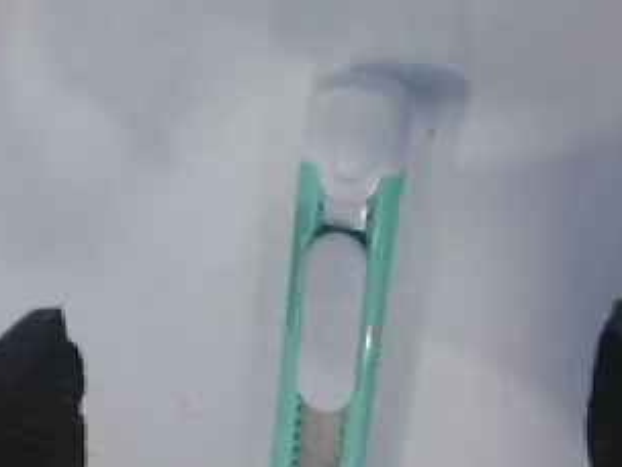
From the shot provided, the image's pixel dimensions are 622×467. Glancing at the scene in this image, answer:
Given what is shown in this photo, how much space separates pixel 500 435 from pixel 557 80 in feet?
0.195

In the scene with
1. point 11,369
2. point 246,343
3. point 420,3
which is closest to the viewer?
point 11,369

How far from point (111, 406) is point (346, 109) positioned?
0.073 m

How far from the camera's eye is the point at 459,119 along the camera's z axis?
0.149 metres

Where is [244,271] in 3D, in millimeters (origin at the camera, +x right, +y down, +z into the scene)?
(-11, 6, 165)

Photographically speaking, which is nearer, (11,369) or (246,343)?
(11,369)

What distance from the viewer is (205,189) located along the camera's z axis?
0.529 feet

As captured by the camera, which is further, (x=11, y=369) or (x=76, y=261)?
(x=76, y=261)

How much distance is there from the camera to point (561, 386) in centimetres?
16.2

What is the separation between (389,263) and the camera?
150 mm

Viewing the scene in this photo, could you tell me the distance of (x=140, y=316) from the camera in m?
0.172

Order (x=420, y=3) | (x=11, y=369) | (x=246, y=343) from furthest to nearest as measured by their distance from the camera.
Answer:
(x=246, y=343), (x=420, y=3), (x=11, y=369)

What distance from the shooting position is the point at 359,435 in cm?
16.2

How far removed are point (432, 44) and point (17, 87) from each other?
67 millimetres

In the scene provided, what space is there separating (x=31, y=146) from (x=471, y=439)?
86 mm

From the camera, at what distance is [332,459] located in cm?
16.5

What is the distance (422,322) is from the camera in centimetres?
16.3

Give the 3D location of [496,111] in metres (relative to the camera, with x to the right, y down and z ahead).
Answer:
(0.028, -0.018, 0.148)

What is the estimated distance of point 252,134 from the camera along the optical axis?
15.6 centimetres

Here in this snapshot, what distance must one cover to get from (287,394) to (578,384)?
0.150ft

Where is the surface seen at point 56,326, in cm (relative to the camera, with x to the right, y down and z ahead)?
(-2.8, 1.0, 11.2)
